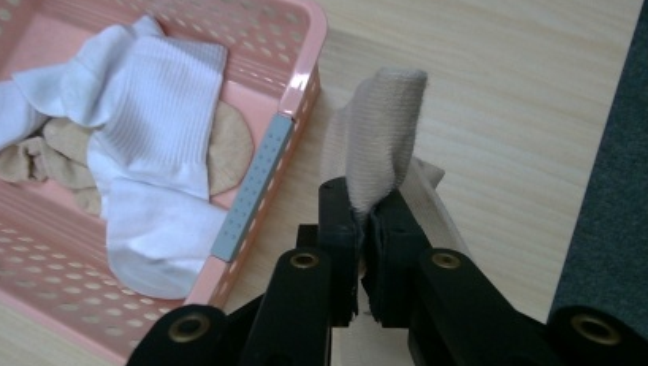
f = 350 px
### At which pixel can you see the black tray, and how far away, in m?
I don't see a black tray.

### Please compute the straight-line distance between the surface at (144, 301) and the surface at (130, 236). [m]
That's roughly 0.048 metres.

### Please report the distance between the lens and the beige sock @ (379, 138). [m]
It's about 0.087 metres away.

### Which is closer to the camera if you compare the surface at (599, 295) and the pink plastic basket @ (252, 192)?
The pink plastic basket @ (252, 192) is in front.

